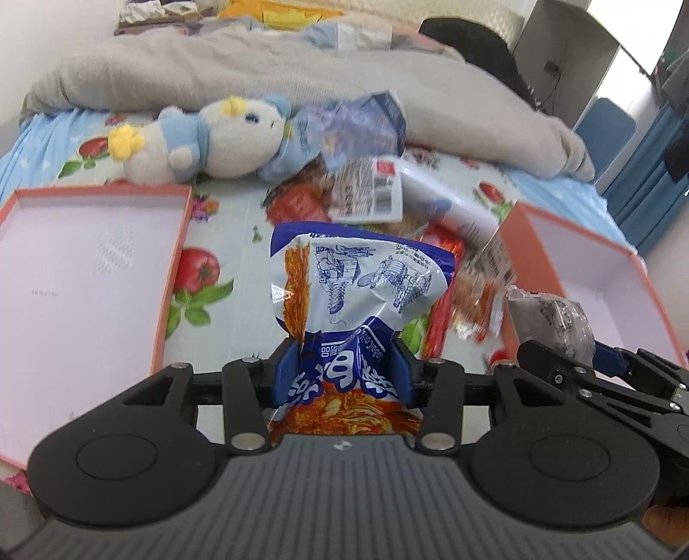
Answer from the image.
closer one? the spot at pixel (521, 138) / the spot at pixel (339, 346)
the spot at pixel (339, 346)
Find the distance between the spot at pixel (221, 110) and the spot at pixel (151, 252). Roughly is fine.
204mm
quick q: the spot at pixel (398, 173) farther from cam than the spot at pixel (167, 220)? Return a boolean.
true
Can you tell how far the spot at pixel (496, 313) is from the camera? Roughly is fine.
374mm
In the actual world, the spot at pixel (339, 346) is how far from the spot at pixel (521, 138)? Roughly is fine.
796mm
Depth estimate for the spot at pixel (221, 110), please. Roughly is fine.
364mm
